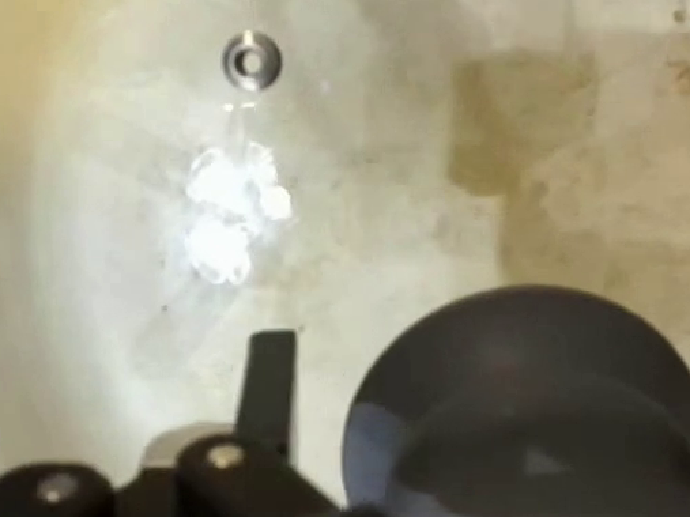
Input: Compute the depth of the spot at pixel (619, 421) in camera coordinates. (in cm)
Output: 16.2
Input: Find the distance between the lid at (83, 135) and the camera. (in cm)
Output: 24.4
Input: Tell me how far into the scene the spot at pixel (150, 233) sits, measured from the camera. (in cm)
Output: 25.9
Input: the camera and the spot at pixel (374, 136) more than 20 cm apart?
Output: Yes
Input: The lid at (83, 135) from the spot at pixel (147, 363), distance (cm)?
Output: 6.2
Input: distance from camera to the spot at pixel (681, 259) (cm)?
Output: 26.2
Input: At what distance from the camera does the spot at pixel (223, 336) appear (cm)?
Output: 26.8
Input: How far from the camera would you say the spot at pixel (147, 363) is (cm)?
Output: 26.4
